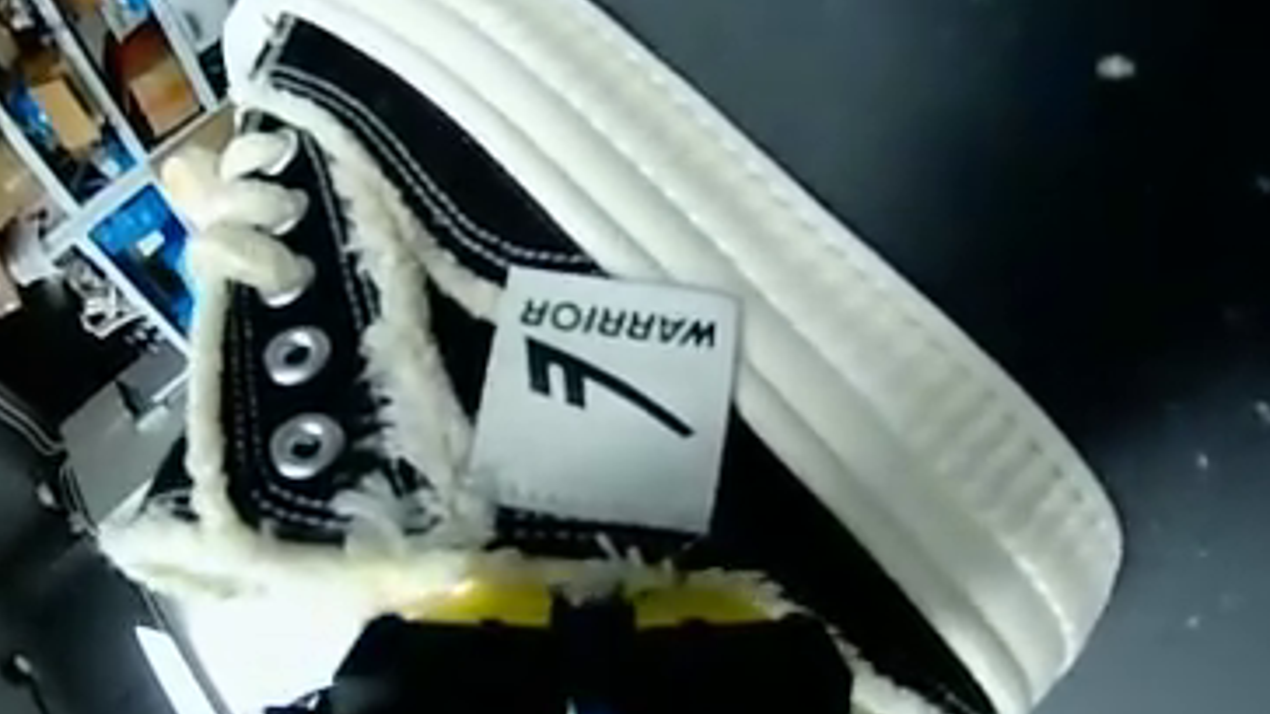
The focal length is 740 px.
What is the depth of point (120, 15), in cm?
226.2
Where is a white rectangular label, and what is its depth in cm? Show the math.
Position in the image: (600, 425)
Endpoints: (485, 384), (727, 416)
Size in pixels = √((727 − 485)² + (416 − 384)²) = 244 px
True size ≈ 3.6 cm
Distance = focal length × true size ÷ size in pixels = 740 × 3.6 ÷ 244 = 10.9 cm
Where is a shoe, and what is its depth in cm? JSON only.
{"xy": [453, 124], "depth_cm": 12.7}
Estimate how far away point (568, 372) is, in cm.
10.5
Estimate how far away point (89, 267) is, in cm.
281.6
